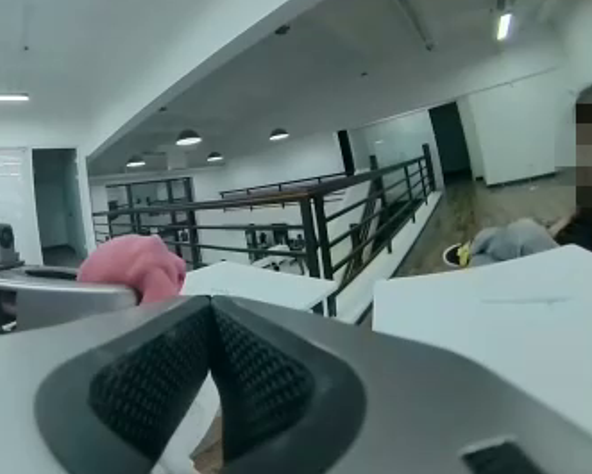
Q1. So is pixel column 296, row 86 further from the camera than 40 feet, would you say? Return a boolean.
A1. false

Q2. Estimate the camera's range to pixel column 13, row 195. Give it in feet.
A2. 9.4 feet

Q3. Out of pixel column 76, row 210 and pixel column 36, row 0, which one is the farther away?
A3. pixel column 76, row 210

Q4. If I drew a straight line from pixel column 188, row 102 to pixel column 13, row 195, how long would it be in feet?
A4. 13.6 feet

